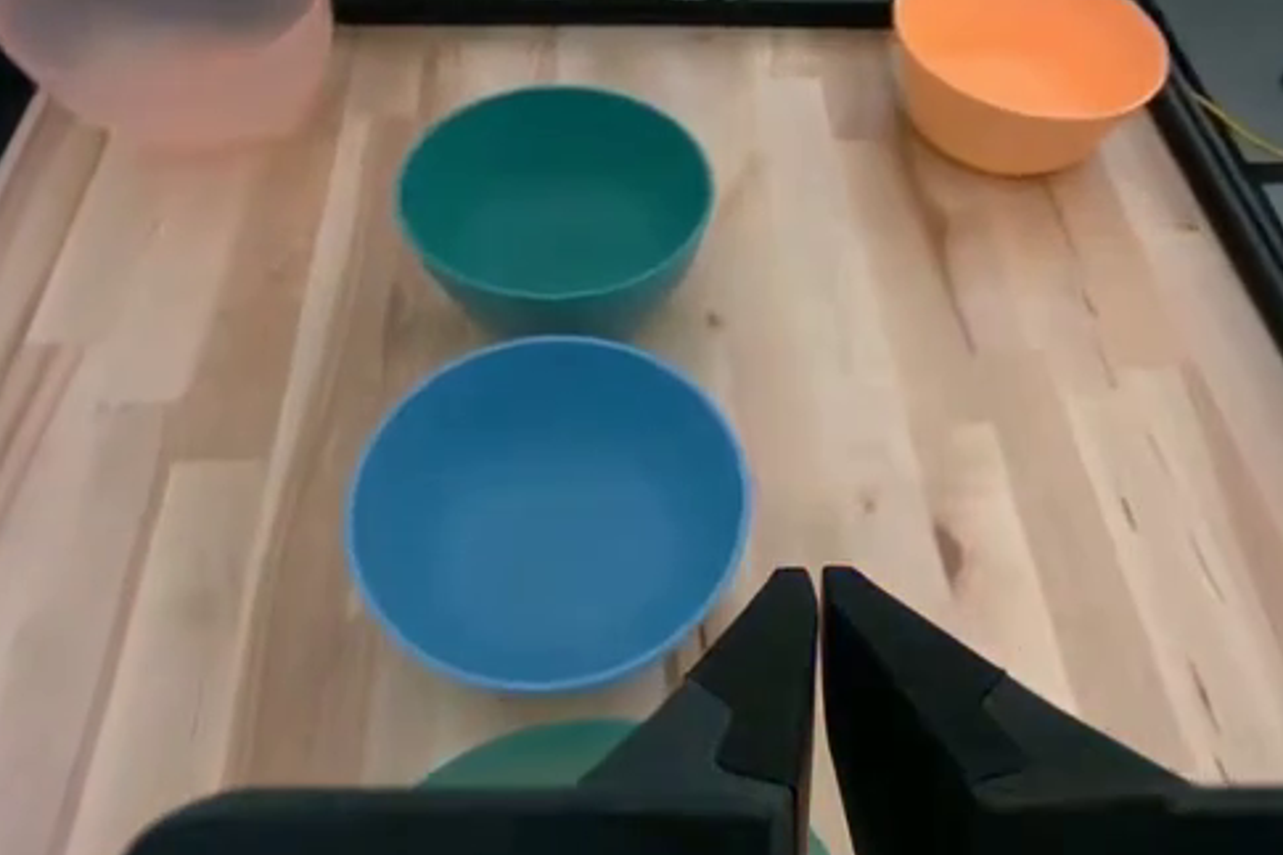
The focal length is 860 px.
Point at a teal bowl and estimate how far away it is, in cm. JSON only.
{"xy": [556, 181], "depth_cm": 47.0}
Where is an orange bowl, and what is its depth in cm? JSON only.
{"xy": [1033, 59], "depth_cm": 59.0}
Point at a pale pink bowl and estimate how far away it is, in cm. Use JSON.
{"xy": [93, 35], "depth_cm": 51.3}
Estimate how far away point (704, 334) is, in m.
0.460
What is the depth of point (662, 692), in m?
0.358
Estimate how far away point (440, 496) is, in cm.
36.3
